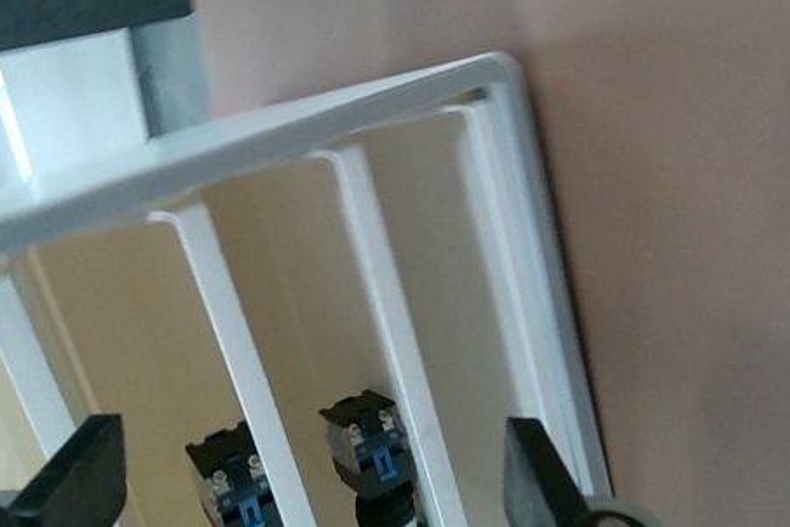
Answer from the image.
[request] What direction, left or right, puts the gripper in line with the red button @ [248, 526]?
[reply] Left, as far as I can tell.
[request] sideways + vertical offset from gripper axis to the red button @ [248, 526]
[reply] Move 4 centimeters to the left and 9 centimeters down.
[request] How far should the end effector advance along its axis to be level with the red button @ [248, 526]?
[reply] 12 centimeters along the approach axis.
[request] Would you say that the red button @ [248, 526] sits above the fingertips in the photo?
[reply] No.
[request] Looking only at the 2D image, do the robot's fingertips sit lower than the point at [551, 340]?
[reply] Yes.
